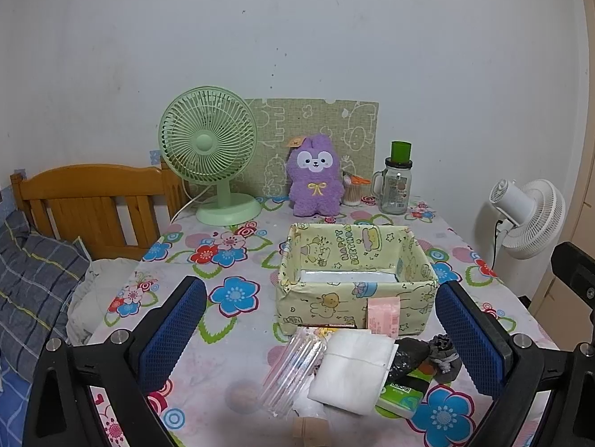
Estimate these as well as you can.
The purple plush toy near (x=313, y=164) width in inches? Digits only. 5.0
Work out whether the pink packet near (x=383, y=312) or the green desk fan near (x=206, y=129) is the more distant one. green desk fan
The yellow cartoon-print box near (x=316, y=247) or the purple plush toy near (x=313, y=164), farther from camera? purple plush toy
